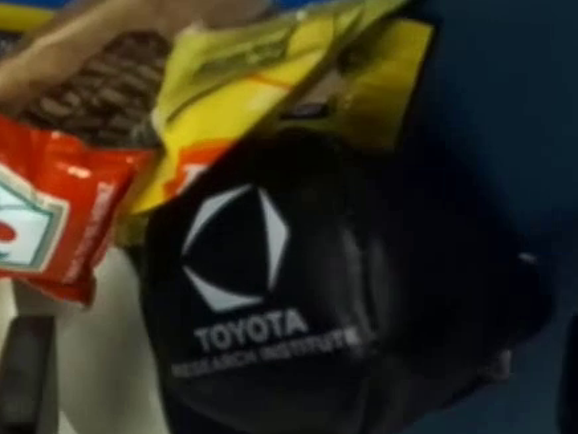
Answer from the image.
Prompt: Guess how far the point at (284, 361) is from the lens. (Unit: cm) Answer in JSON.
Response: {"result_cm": 15.2}

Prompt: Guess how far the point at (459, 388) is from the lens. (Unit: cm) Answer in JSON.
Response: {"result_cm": 16.9}

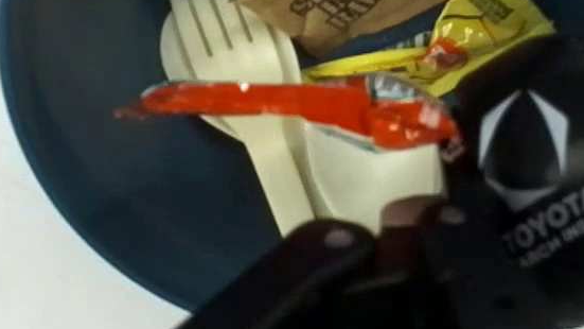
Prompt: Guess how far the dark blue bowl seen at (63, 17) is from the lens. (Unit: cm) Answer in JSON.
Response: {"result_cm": 18.5}

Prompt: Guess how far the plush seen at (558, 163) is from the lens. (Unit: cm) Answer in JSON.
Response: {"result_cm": 13.8}

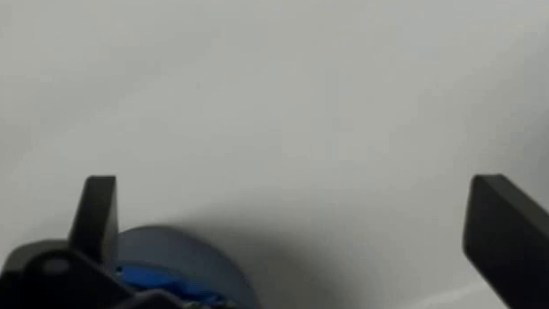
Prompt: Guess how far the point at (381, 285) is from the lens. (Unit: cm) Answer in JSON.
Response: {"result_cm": 43.0}

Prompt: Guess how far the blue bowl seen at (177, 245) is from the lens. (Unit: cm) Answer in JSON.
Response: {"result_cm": 38.2}

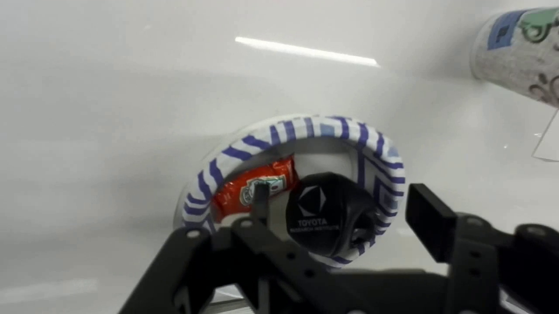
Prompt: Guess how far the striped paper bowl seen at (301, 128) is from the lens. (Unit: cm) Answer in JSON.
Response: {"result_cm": 17.3}

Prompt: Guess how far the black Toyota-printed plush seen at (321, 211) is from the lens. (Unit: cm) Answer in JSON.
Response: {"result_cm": 22.1}

